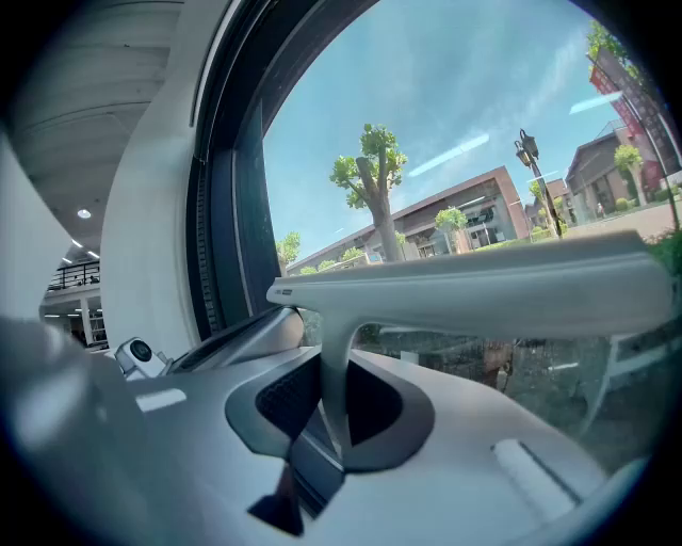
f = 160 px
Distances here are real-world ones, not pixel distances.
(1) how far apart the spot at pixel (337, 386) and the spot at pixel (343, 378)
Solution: 0.3 in
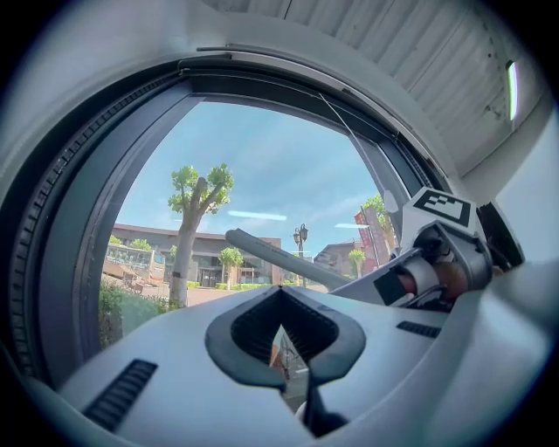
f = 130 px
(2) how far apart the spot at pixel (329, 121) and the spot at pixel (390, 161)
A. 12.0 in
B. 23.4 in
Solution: A.
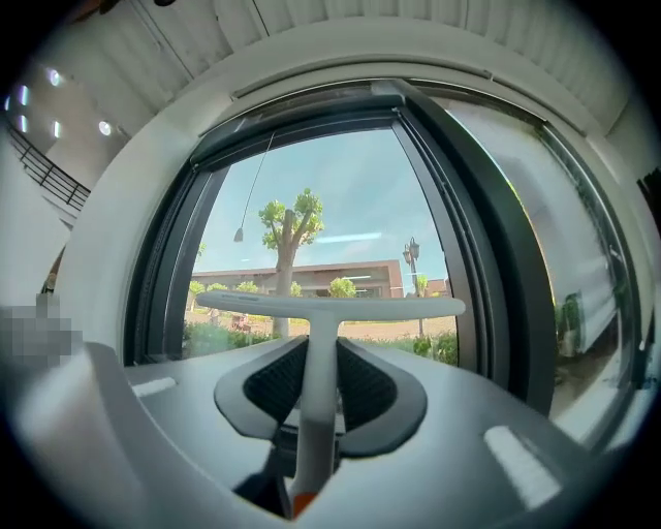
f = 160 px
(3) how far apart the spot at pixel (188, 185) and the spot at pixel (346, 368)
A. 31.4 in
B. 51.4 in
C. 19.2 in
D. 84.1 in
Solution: A.
